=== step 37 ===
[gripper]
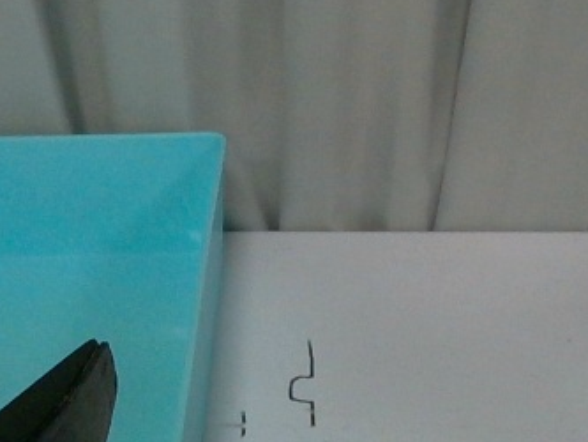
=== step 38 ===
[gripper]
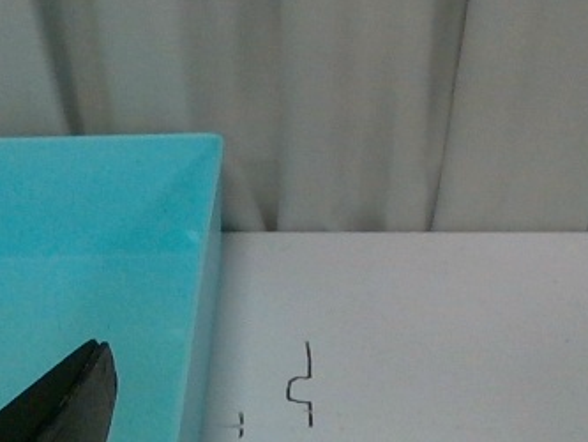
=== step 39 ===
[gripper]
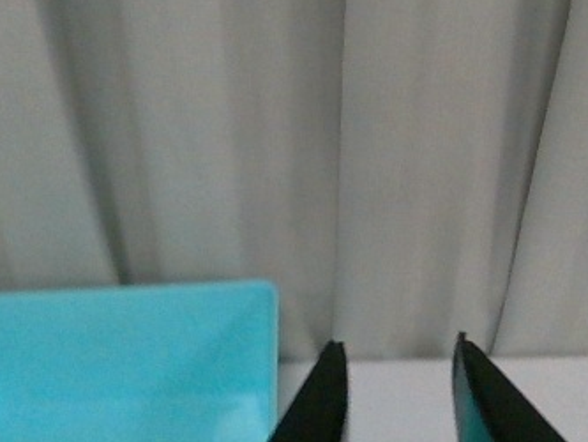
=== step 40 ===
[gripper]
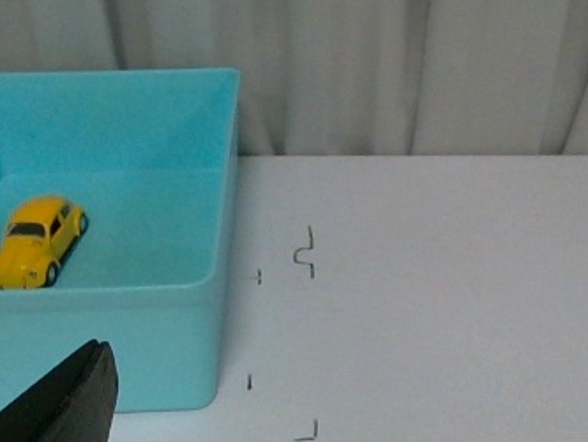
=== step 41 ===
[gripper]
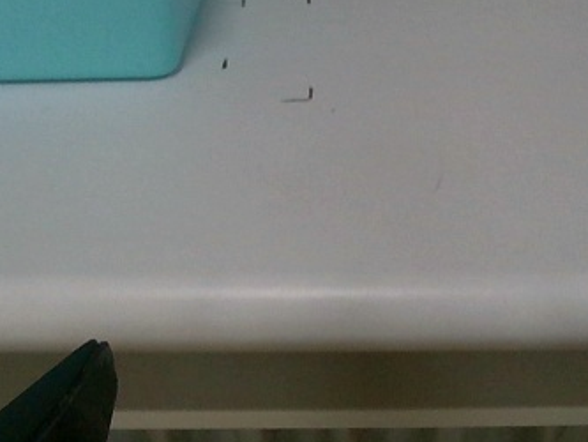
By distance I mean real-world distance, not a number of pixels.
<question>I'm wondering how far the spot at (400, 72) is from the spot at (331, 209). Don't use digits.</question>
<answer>fourteen centimetres</answer>
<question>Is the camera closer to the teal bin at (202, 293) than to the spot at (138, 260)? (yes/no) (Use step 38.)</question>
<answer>yes</answer>
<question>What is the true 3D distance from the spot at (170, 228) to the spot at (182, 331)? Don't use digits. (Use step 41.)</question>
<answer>four centimetres</answer>
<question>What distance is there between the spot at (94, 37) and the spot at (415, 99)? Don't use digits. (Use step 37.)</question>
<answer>twenty-three centimetres</answer>
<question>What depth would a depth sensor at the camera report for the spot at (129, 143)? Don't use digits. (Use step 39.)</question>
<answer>forty-five centimetres</answer>
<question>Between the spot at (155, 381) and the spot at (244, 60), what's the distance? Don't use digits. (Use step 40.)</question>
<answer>thirty-one centimetres</answer>
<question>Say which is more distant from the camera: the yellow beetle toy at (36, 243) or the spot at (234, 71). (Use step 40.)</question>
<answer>the spot at (234, 71)</answer>
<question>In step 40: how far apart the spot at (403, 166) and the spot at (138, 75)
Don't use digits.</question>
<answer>twenty-six centimetres</answer>
